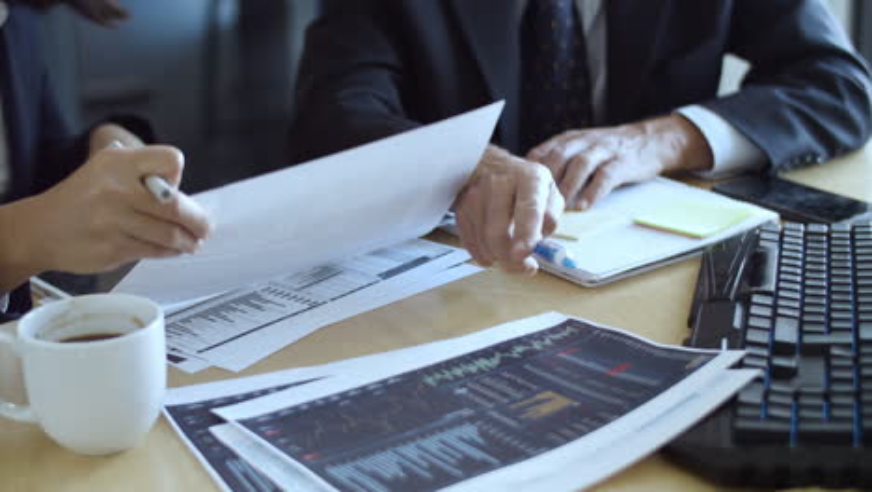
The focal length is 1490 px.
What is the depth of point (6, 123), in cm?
140.3
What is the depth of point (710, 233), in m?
1.066
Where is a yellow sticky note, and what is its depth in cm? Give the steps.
Pixel: (694, 217)
Opposite edges: (634, 220), (751, 213)
Size in the image = sqrt((751 - 634)**2 + (220 - 213)**2) = 117 px
Real size ~ 8.7 cm
Distance from the camera = focal length * real size / size in the image = 1490 * 8.7 / 117 = 110.8 cm
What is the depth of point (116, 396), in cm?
79.1
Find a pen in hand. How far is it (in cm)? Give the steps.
Pixel: (151, 181)
Opposite edges: (112, 140), (170, 200)
Size in the image = sqrt((170 - 112)**2 + (200 - 140)**2) = 83 px
Real size ~ 4.8 cm
Distance from the camera = focal length * real size / size in the image = 1490 * 4.8 / 83 = 86.2 cm
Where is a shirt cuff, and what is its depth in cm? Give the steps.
Pixel: (723, 144)
Opposite edges: (686, 107), (749, 170)
Size in the image = sqrt((749 - 686)**2 + (170 - 107)**2) = 89 px
Real size ~ 7.5 cm
Distance from the camera = focal length * real size / size in the image = 1490 * 7.5 / 89 = 125.6 cm
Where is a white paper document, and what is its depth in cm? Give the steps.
Pixel: (323, 211)
Opposite edges: (114, 289), (494, 125)
Size in the image = sqrt((494 - 114)**2 + (289 - 125)**2) = 414 px
Real size ~ 27.0 cm
Distance from the camera = focal length * real size / size in the image = 1490 * 27.0 / 414 = 97.2 cm
